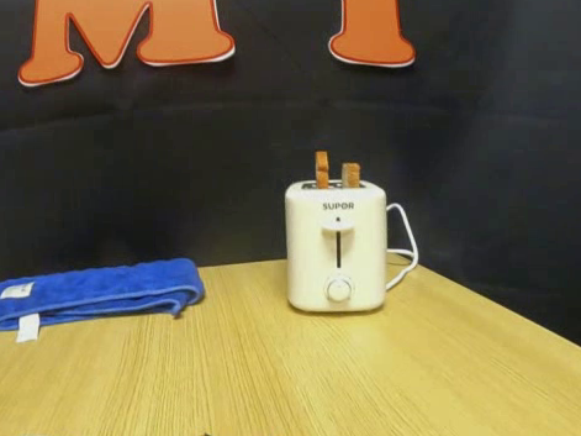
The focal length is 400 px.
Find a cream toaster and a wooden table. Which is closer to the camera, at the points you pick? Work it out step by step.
Cream toaster: at (338, 246), depth ≈ 47.7 cm
Wooden table: at (454, 406), depth ≈ 27.2 cm
Compare the depths: 27.2 < 47.7
Closer to the camera: wooden table
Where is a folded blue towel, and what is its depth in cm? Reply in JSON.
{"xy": [88, 293], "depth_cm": 59.2}
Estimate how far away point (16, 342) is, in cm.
47.8
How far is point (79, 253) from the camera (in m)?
0.736
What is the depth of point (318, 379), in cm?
35.1
